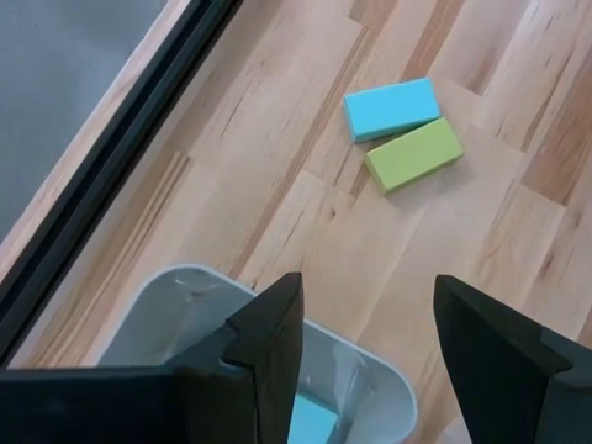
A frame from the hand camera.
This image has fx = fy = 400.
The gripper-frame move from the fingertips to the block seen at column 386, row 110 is 1.8cm right, 3.6cm up and 18.3cm forward.
